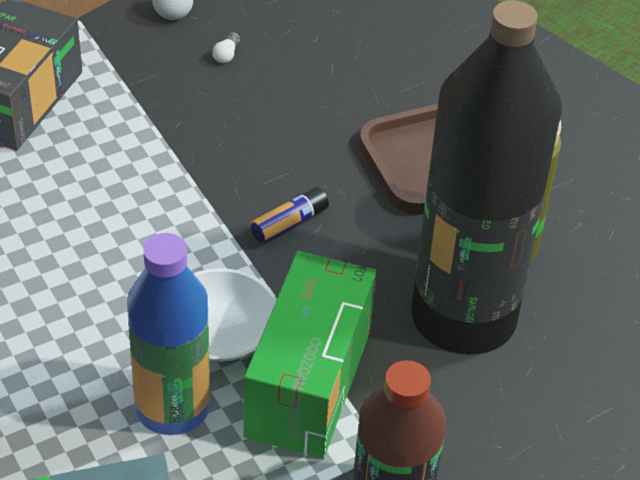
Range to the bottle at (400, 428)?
approximately 1.0 metres
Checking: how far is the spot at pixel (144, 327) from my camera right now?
approximately 1.1 metres
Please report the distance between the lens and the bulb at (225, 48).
approximately 1.5 metres
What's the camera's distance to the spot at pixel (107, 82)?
approximately 1.4 metres
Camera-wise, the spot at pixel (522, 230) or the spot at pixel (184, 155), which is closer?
the spot at pixel (522, 230)
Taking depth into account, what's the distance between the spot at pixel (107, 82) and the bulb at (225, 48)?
approximately 0.1 metres
